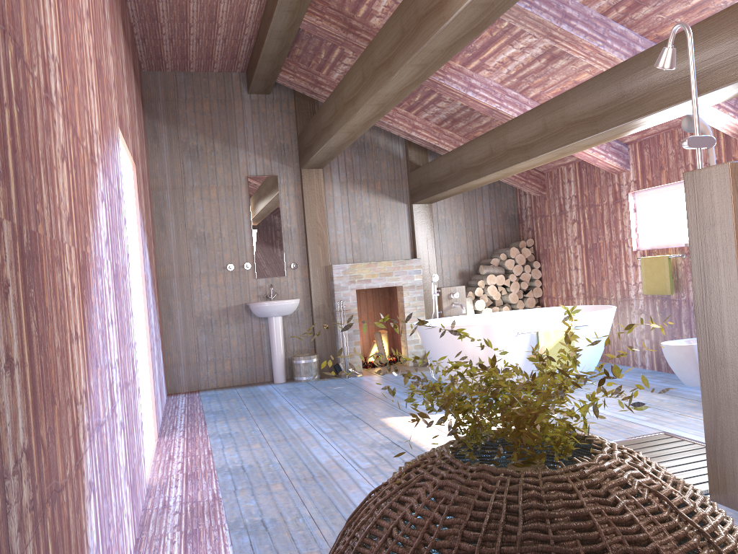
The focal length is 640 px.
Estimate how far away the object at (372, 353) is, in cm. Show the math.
Edge pixels: (374, 341), (367, 362)
Physical span ≈ 28.9 cm
Apparent span = √((374 − 367)² + (362 − 341)²) = 22 px
Distance from the camera = focal length × physical span ÷ apparent span = 640 × 28.9 ÷ 22 = 840.7 cm
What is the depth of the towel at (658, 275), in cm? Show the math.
Edge pixels: (656, 256), (656, 294)
Physical span ≈ 36.1 cm
Apparent span = 294 − 256 = 38 px
Distance from the camera = focal length × physical span ÷ apparent span = 640 × 36.1 ÷ 38 = 608.0 cm
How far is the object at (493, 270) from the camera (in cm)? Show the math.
Edge pixels: (478, 269), (504, 270)
Physical span ≈ 32.2 cm
Apparent span = √((504 − 478)² + (270 − 269)²) = 26 px
Distance from the camera = focal length × physical span ÷ apparent span = 640 × 32.2 ÷ 26 = 792.6 cm
